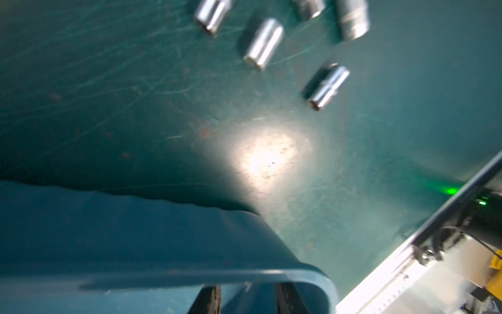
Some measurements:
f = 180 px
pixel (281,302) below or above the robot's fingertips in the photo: Below.
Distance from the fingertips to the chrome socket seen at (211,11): 11.9 centimetres.
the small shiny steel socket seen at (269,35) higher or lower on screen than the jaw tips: Higher.
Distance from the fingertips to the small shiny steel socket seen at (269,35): 11.5 centimetres.
